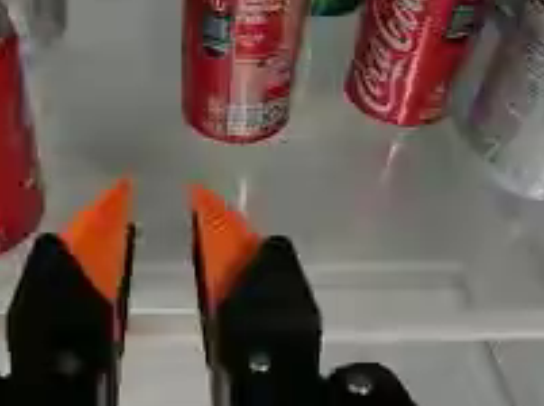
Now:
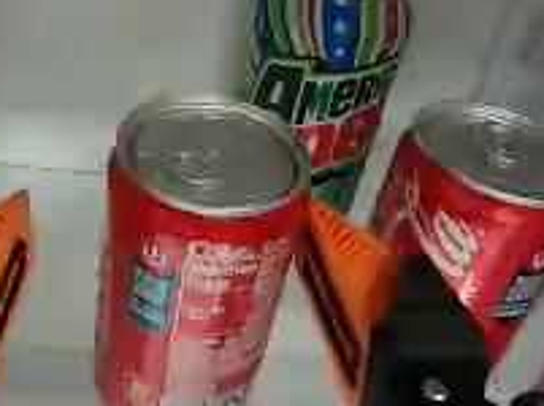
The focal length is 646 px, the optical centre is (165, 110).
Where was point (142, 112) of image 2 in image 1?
out of view
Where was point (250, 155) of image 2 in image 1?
out of view
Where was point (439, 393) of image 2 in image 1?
on the gripper
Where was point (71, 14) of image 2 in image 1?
out of view
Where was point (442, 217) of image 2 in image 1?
out of view
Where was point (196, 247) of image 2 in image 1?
out of view
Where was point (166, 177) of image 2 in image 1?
out of view
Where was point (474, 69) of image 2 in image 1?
out of view
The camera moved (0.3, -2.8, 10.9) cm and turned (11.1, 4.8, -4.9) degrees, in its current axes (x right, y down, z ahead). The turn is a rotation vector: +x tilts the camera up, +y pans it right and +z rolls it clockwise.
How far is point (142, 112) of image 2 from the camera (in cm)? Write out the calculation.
In image 1: out of view, so can't triangulate
Estimated depth ≈ 19.1 cm
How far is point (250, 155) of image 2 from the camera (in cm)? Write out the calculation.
In image 1: out of view, so can't triangulate
Estimated depth ≈ 17.9 cm
